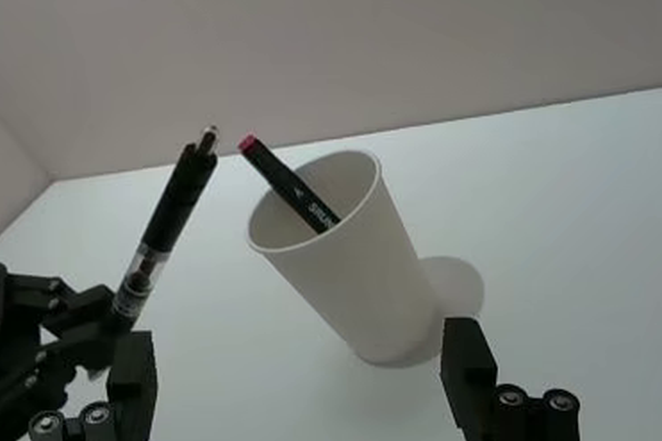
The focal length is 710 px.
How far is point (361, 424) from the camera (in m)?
0.416
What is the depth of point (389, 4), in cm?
57.6
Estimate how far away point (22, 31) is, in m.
0.846
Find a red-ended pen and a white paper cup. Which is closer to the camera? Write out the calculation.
Red-ended pen: at (279, 175), depth ≈ 43.9 cm
White paper cup: at (359, 274), depth ≈ 39.0 cm
Compare the depths: 39.0 < 43.9
Answer: white paper cup
